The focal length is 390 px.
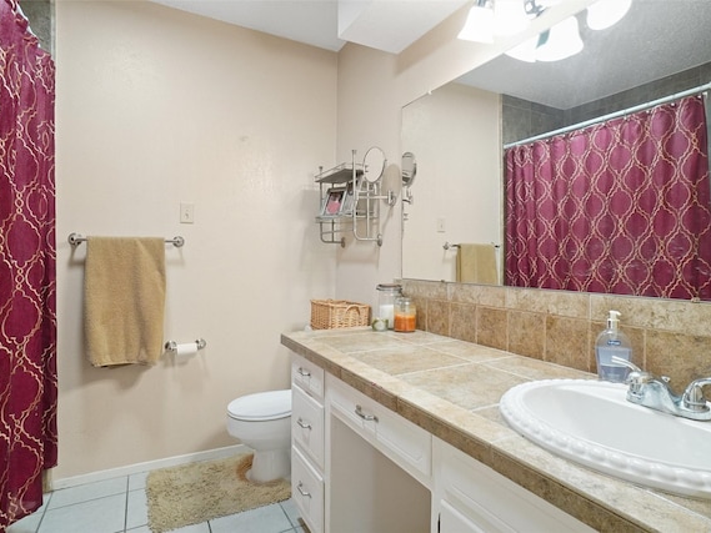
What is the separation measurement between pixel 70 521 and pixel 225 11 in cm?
256

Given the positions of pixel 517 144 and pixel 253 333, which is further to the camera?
pixel 253 333

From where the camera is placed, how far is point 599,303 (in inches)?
42.4

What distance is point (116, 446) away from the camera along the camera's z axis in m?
2.05

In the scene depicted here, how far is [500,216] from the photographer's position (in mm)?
1402

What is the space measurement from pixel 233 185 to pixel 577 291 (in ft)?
6.17

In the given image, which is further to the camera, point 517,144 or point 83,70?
point 83,70

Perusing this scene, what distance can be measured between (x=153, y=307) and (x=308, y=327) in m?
0.79

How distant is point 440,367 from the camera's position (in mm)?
1163

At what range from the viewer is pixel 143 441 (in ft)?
6.90

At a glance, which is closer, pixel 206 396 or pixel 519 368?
pixel 519 368

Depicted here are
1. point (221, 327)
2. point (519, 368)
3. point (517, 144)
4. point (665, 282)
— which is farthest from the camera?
point (221, 327)

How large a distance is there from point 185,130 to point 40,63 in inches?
25.2

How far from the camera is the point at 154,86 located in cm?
213

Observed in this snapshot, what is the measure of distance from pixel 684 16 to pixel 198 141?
2.12m

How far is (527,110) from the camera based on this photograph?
1.31m

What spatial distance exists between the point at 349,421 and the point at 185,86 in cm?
198

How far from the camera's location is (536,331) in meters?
1.24

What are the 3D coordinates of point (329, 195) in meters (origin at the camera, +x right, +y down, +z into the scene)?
(-0.15, -0.43, 2.38)

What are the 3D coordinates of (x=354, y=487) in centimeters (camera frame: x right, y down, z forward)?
(0, 76, 136)

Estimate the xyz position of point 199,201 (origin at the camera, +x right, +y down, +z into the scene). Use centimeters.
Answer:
(-86, -36, 222)

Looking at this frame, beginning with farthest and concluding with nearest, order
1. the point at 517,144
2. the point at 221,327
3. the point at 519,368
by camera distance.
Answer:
the point at 221,327, the point at 517,144, the point at 519,368

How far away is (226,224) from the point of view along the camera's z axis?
229cm
